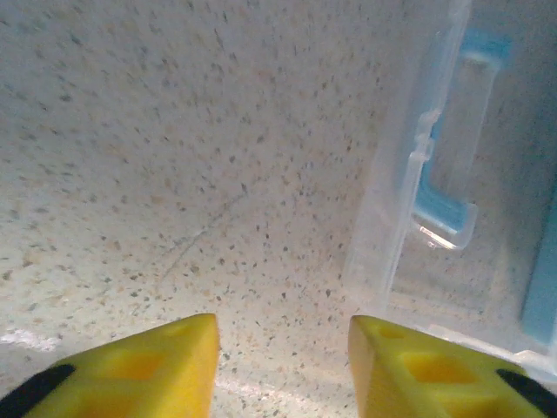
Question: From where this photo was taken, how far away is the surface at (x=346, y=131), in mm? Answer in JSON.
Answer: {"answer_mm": 198}

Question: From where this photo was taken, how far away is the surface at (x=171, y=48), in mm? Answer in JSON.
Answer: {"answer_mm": 163}

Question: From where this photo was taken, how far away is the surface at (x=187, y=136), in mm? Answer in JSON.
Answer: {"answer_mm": 168}

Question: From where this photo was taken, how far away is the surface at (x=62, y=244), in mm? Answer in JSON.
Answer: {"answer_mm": 153}

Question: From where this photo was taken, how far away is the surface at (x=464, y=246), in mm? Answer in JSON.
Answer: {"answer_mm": 233}

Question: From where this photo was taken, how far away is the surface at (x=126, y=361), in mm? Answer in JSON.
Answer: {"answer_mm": 70}

